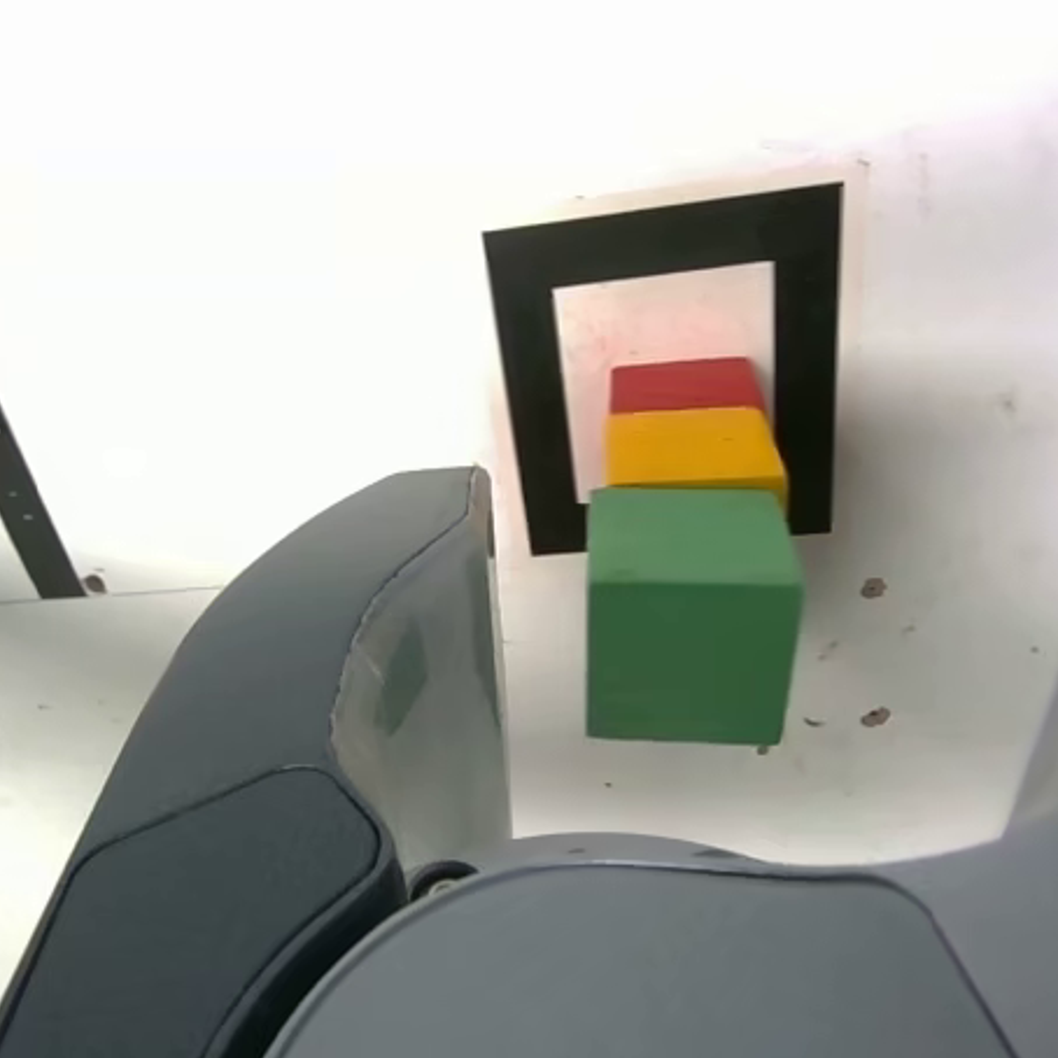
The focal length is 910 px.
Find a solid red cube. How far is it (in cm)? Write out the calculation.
Location: (714, 383)
Edge pixels: (611, 386), (755, 384)
Apparent span = √((755 - 611)² + (386 - 384)²) = 144 px
Physical span ≈ 3.9 cm
Distance = focal length · physical span / apparent span = 910 · 3.9 / 144 = 24.6 cm
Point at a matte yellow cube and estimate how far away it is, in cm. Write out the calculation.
Location: (721, 448)
Edge pixels: (608, 438), (779, 459)
Apparent span = √((779 - 608)² + (459 - 438)²) = 172 px
Physical span ≈ 4.2 cm
Distance = focal length · physical span / apparent span = 910 · 4.2 / 172 = 22.2 cm
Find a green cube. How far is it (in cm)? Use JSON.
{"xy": [695, 569], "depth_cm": 17.1}
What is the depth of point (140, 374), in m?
0.29
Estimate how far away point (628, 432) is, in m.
0.23
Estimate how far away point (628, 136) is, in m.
0.24
